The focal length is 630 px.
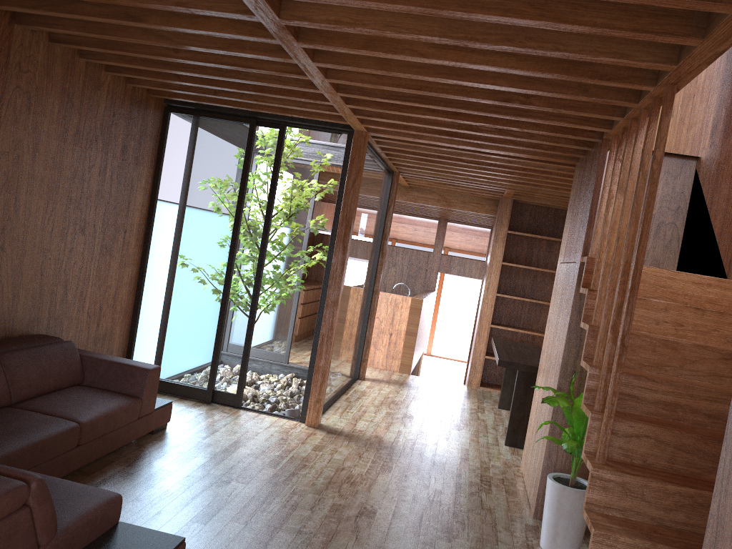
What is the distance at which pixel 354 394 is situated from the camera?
619 centimetres

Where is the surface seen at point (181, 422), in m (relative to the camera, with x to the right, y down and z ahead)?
(-1.37, 1.02, 4.46)

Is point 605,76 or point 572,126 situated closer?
point 605,76

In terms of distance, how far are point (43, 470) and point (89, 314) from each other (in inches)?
68.0

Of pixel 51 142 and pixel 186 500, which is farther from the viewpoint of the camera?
pixel 51 142

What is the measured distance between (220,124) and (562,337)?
120 inches

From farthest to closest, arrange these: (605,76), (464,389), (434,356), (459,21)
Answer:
(434,356), (464,389), (605,76), (459,21)

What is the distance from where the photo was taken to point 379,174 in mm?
6134

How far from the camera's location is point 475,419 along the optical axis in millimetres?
6038

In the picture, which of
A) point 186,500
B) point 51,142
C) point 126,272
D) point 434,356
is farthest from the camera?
point 434,356

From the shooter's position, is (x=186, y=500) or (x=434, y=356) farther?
(x=434, y=356)

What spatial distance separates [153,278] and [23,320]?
4.30ft

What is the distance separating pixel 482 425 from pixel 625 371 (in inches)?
118

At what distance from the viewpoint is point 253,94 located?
14.3 ft

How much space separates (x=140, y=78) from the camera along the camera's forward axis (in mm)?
4481

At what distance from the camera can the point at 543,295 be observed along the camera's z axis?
7.83 m

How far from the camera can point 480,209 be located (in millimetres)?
7974

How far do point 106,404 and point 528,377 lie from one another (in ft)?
10.7

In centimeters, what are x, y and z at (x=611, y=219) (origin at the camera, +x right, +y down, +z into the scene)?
(120, -30, 323)

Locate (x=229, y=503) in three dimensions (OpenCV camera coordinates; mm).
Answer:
(-766, 1172, 3295)

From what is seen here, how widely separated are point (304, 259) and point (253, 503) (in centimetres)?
290

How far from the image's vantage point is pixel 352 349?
6.35 m

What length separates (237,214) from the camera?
4.96 meters
